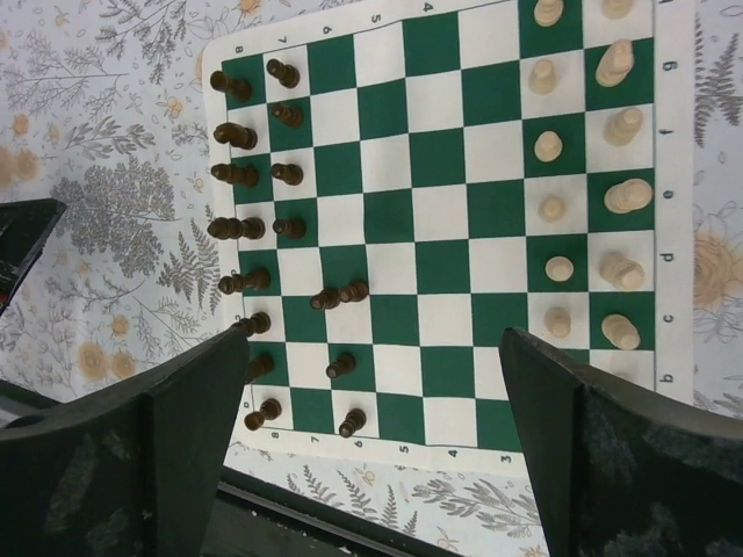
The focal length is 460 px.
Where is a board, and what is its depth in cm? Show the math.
Pixel: (441, 250)
Endpoints: (262, 237), (690, 237)
Apparent span = 690 - 262 = 428 px
True span ≈ 29.0 cm
Distance = focal length * true span / apparent span = 460 * 29.0 / 428 = 31.2 cm
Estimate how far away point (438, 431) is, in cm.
33.0
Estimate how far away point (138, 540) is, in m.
0.085
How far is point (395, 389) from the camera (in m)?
0.338
